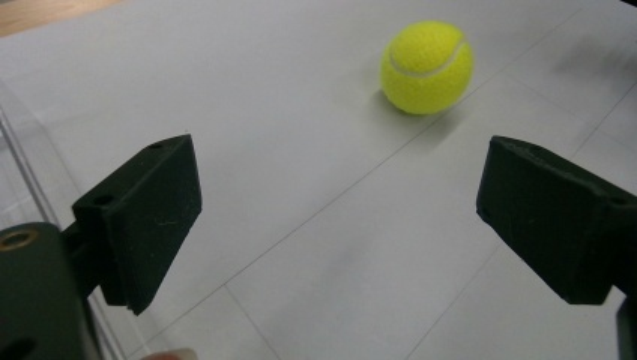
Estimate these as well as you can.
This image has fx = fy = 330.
What's the actual width across the yellow-green tennis ball? Answer in m. Just the number.

0.061

How far is the yellow-green tennis ball from me, looking through this camera? Answer in m. Just the number.

0.213

